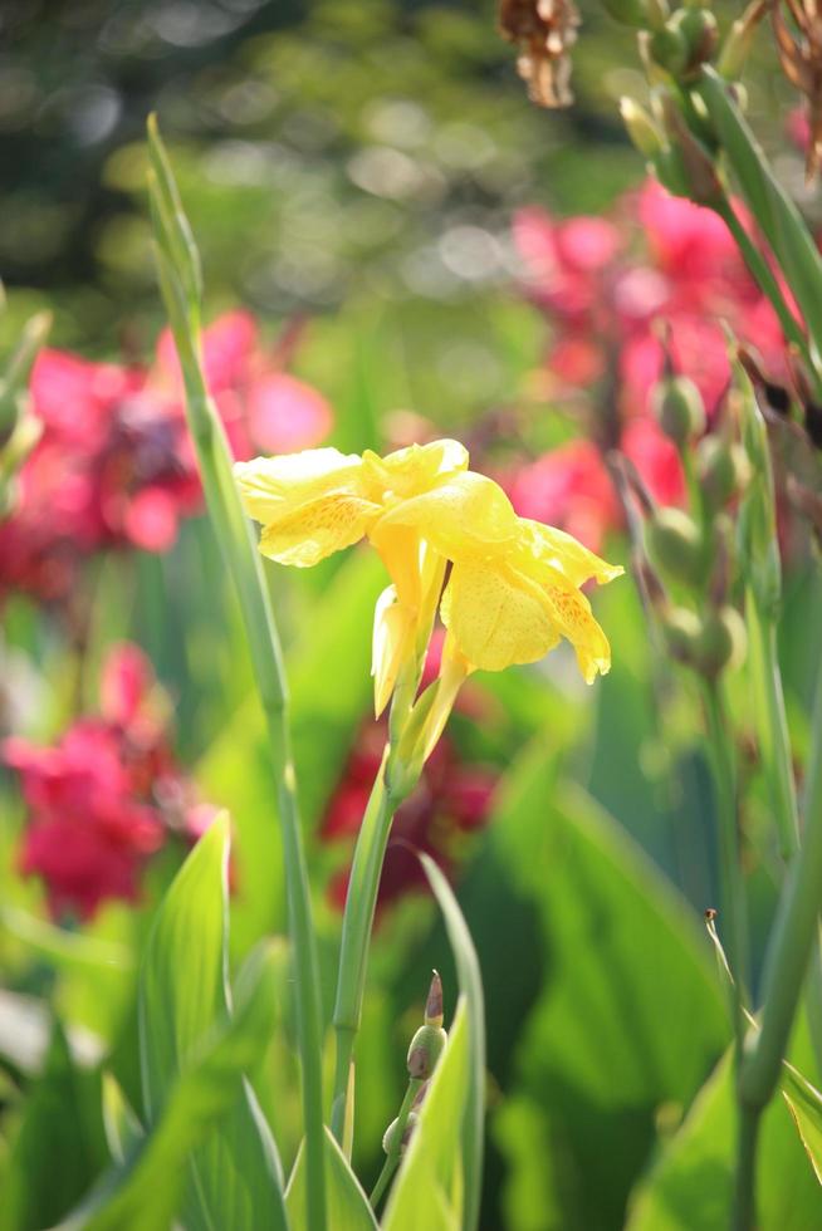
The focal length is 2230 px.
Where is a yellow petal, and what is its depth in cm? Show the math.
Position in the image: (460, 518)
Edges: (386, 511), (517, 523)
Apparent span = √((517 − 386)² + (523 − 511)²) = 132 px
Real span ≈ 3.3 cm
Distance from the camera = focal length × real span ÷ apparent span = 2230 × 3.3 ÷ 132 = 55.8 cm
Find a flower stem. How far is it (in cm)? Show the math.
Position in the image: (357, 937)
Edges: (338, 1141), (387, 745)
Apparent span = √((387 − 338)² + (1141 − 745)²) = 399 px
Real span ≈ 10.6 cm
Distance from the camera = focal length × real span ÷ apparent span = 2230 × 10.6 ÷ 399 = 59.2 cm
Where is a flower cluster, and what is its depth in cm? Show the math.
Position in the image: (420, 549)
Edges: (243, 462), (608, 647)
Apparent span = √((608 − 243)² + (647 − 462)²) = 409 px
Real span ≈ 10.8 cm
Distance from the camera = focal length × real span ÷ apparent span = 2230 × 10.8 ÷ 409 = 58.9 cm
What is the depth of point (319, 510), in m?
0.596
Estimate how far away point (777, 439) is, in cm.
65.7
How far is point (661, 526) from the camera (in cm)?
74.7
